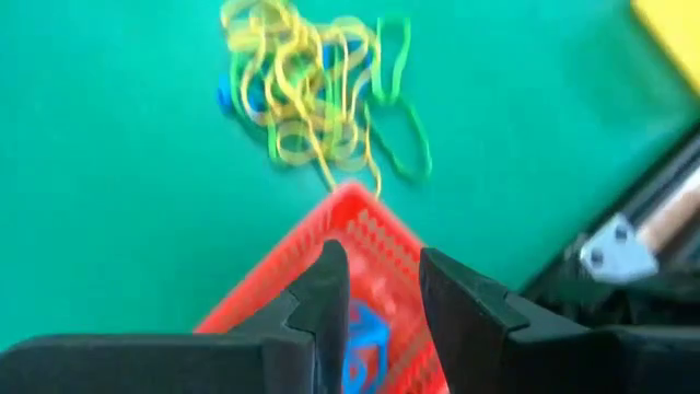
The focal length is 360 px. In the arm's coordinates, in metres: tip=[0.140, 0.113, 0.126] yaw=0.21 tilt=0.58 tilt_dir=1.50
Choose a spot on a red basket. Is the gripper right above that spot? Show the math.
Red basket: pixel (361, 236)
Spot straight below the gripper: (334, 265)
Error right in the picture ≈ 0.016 m
Error up in the picture ≈ 0.018 m
Picture right, in the arm's axes = (cos(yaw), sin(yaw)) = (cos(0.21), sin(0.21)) = (0.978, 0.208)
Picture up, in the arm's axes = (-sin(yaw), cos(yaw)) = (-0.208, 0.978)
Move = error right × picture right + error up × picture up = 0.016 × (0.978, 0.208) + 0.018 × (-0.208, 0.978) = (0.012, 0.021) m
Target = tip + move = (0.140, 0.113) + (0.012, 0.021) = (0.152, 0.134) m
Length of the move = √(0.012² + 0.021²) = 0.024 m
Lined up (within 0.02 m)? 0.024 ≥ 0.02, so no
